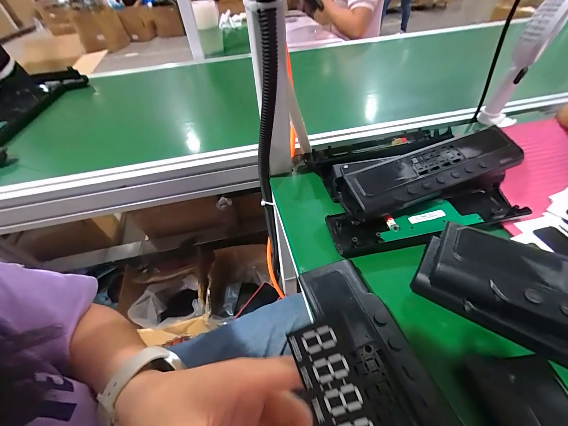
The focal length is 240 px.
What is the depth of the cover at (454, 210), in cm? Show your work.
Edges: (333, 244), (530, 208)
True span ≈ 26.8 cm
Span in pixels = √((530 − 333)² + (244 − 208)²) = 200 px
Depth = focal length × true span ÷ span in pixels = 240 × 26.8 ÷ 200 = 32.2 cm
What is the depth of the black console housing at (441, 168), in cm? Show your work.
Edges: (339, 202), (521, 148)
True span ≈ 25.9 cm
Span in pixels = √((521 − 339)² + (202 − 148)²) = 190 px
Depth = focal length × true span ÷ span in pixels = 240 × 25.9 ÷ 190 = 32.7 cm
